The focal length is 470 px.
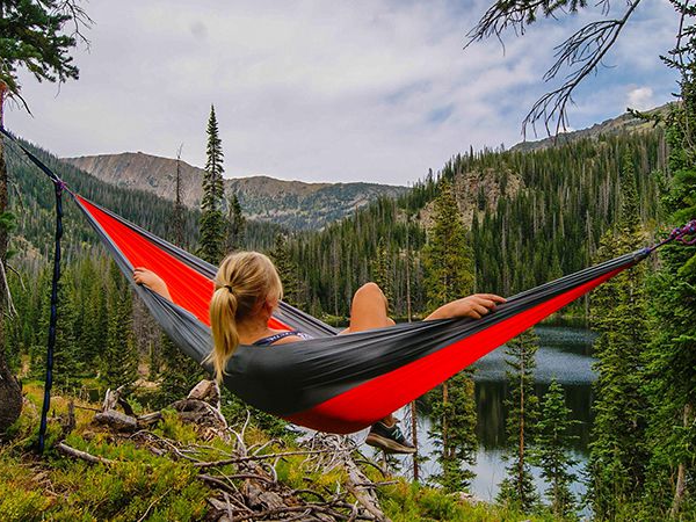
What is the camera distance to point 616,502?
9.45 metres

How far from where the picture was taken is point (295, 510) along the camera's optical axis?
2.59 m

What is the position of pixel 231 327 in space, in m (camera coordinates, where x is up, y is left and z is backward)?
(-0.25, 0.42, -1.75)

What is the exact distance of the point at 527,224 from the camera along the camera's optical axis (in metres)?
65.0

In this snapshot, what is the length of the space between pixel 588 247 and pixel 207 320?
208 ft

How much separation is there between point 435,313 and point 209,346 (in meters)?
1.09

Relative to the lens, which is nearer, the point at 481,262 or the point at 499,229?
the point at 481,262

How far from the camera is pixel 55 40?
12.3 feet

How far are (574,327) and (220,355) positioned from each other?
1641 inches

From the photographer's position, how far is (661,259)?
7.48 m

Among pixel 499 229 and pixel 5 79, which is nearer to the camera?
pixel 5 79

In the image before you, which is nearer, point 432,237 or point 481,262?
point 432,237

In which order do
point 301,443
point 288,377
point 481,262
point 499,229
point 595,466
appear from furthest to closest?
point 499,229
point 481,262
point 595,466
point 301,443
point 288,377

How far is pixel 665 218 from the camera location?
301 inches

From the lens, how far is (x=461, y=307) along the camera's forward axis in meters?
1.81

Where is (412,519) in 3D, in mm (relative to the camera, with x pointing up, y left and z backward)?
(-1835, -462, -3305)

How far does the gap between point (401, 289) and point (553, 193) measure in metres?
35.6

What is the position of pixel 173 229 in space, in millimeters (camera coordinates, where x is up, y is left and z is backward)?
(1242, 6752, -18694)

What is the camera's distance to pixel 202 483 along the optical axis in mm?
2619

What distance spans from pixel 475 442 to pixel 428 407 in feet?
18.7

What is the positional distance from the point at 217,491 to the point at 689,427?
7132 millimetres

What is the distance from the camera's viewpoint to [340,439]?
3.82 metres

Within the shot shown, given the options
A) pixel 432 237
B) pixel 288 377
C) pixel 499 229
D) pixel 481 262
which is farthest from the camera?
pixel 499 229
